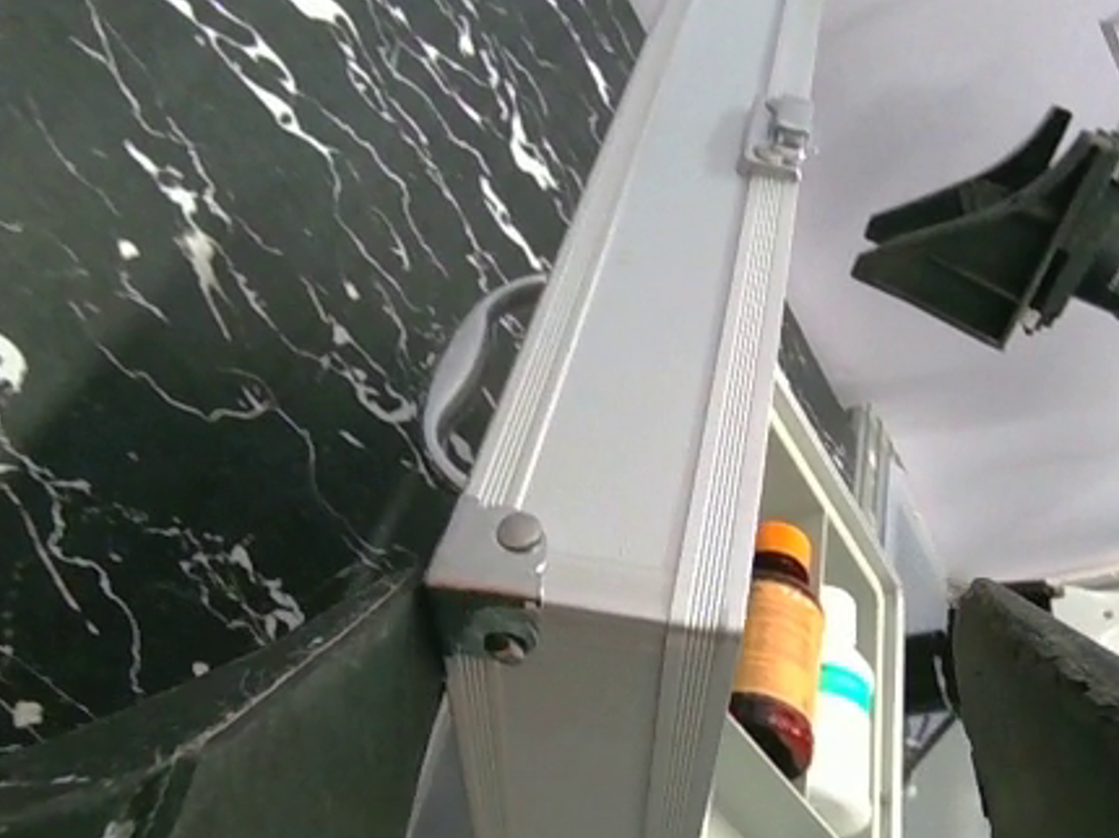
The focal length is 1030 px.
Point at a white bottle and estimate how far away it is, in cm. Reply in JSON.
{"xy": [841, 766], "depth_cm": 38.2}
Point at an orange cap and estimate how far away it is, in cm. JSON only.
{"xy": [779, 537], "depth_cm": 40.9}
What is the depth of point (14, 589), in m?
0.249
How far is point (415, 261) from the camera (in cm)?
42.0
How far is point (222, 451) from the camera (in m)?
0.313
